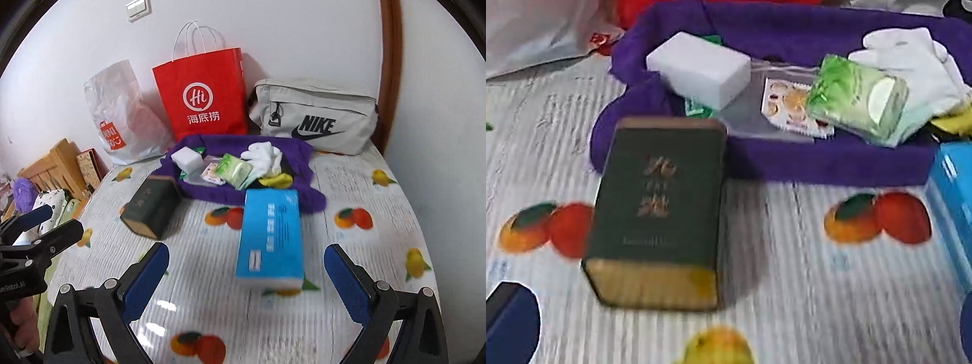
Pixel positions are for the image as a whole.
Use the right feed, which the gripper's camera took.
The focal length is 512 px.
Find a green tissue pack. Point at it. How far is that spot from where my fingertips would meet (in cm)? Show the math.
Where the fingertips would meet: pixel (749, 275), depth ≈ 13.1 cm
Green tissue pack: pixel (859, 98), depth ≈ 40.6 cm
Forward = object depth - fingertip depth = 40.6 - 13.1 = 27.5 cm
Right of the fingertips ≈ 8.8 cm
Down from the fingertips ≈ -7.0 cm
Total distance = √(forward² + right² + down²) = √(27.5² + 8.8² + (-7.0)²) = 29.7 cm
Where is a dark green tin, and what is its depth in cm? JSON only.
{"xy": [660, 214], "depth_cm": 29.7}
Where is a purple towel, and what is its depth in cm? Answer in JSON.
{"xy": [826, 156], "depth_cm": 37.8}
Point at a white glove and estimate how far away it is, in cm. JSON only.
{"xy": [913, 61], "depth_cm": 42.4}
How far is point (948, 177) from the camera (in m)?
0.341
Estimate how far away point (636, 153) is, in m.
0.331
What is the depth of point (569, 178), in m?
0.395
